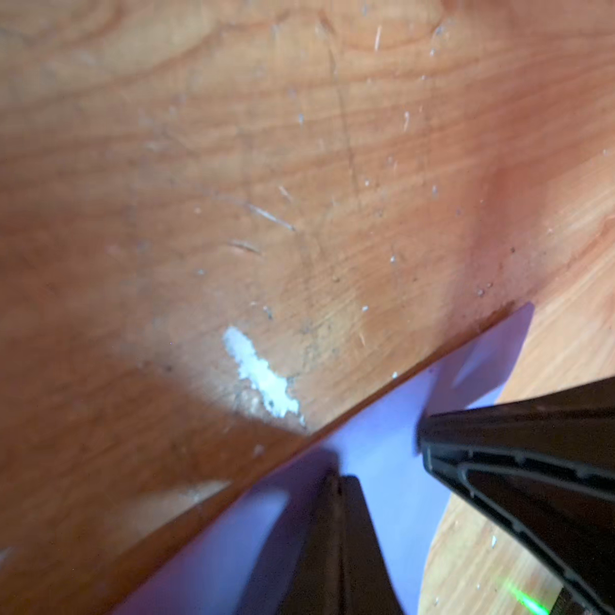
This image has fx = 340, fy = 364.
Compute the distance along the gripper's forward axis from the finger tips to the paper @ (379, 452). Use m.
0.015 m

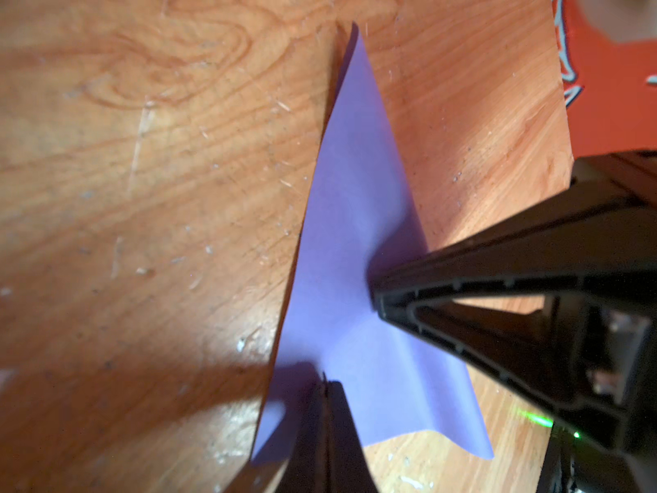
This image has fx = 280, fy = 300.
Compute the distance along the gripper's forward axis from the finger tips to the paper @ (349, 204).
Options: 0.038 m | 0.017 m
0.038 m

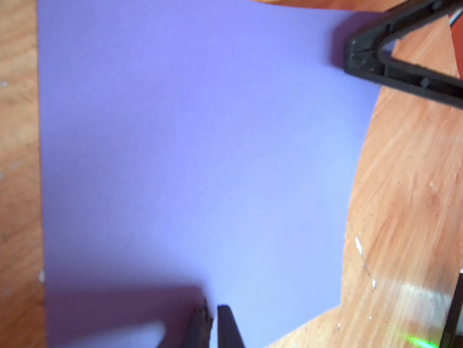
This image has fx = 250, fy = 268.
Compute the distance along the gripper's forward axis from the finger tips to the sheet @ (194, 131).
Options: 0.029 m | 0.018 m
0.029 m

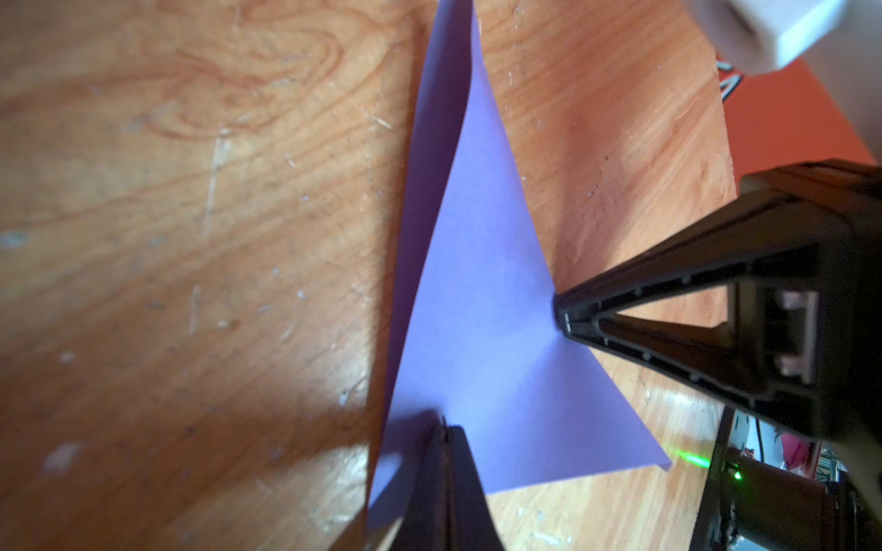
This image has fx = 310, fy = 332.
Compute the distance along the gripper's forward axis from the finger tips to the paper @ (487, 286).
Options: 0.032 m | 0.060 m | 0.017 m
0.032 m

